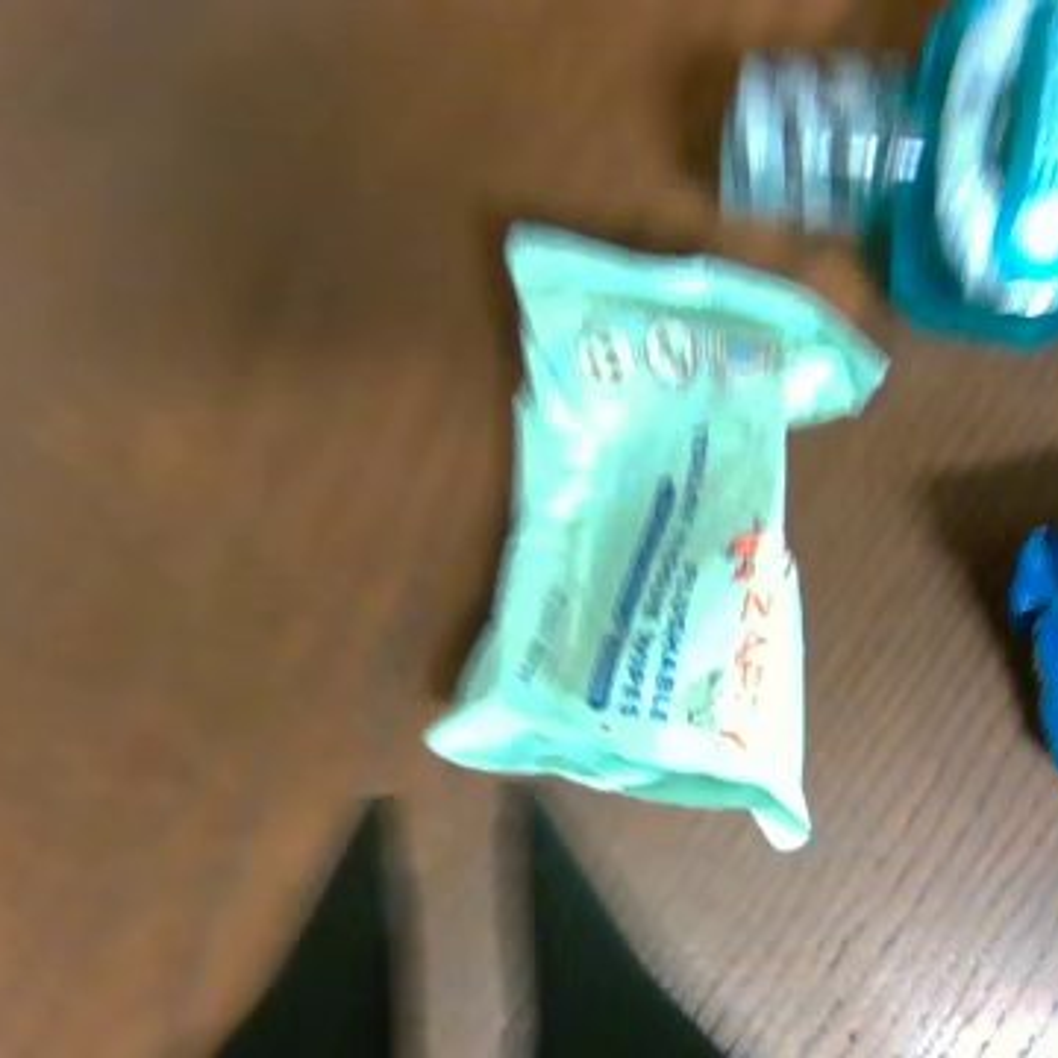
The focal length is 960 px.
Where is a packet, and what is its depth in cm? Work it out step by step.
Position in the image: (627, 695)
Opposite edges: (617, 791), (703, 260)
Size in the image = √((703 − 617)² + (791 − 260)²) = 538 px
True size ≈ 12.9 cm
Distance from the camera = focal length × true size ÷ size in the image = 960 × 12.9 ÷ 538 = 23.0 cm
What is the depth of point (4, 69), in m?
0.287
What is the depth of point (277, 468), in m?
0.263
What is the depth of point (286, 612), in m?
0.261
